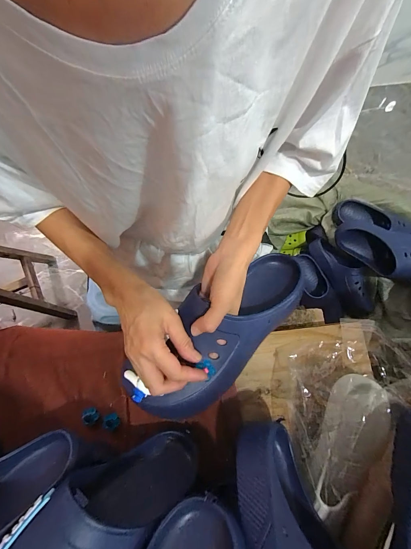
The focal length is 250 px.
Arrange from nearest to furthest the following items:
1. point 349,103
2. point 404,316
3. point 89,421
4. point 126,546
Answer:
point 126,546 → point 349,103 → point 89,421 → point 404,316

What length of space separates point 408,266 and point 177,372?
0.751m

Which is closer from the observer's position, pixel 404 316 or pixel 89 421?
pixel 89 421

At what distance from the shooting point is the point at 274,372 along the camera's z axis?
39.2 centimetres

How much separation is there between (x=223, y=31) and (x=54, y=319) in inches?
48.76

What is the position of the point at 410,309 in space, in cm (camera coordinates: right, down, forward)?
(64.4, 11.1, 78.8)

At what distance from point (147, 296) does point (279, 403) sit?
0.884 feet

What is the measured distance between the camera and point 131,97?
0.563ft

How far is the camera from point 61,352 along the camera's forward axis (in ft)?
1.385

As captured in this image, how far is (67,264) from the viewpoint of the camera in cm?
118.3

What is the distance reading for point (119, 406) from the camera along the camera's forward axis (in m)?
0.389

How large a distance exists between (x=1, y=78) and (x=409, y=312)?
1023 millimetres

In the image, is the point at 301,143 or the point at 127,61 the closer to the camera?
the point at 127,61

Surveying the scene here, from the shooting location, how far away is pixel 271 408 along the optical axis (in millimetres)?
382

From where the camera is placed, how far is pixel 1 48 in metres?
0.162

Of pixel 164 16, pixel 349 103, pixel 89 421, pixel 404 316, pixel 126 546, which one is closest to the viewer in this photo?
pixel 164 16

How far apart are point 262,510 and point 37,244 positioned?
1.381 metres

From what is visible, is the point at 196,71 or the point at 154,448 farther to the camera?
the point at 154,448

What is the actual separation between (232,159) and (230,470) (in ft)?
1.295

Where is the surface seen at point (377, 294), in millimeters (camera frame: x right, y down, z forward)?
(563, 69, 824)

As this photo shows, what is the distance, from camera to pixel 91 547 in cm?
21.0

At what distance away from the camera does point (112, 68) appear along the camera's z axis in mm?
155

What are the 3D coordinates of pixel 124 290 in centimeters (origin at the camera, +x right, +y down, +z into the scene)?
(-9.3, 1.9, 29.1)
